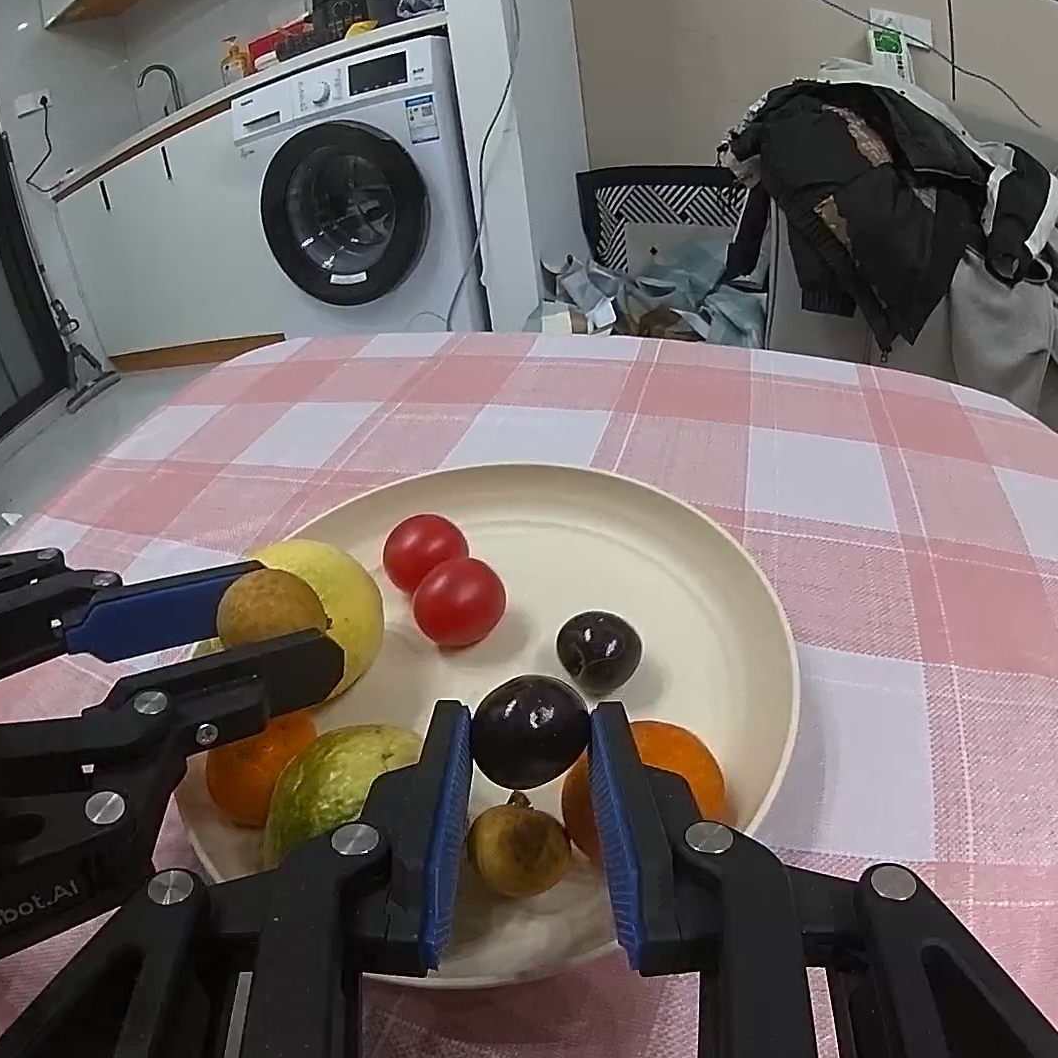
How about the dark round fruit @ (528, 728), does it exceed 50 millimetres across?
no
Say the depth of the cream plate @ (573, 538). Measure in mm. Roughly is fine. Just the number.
249
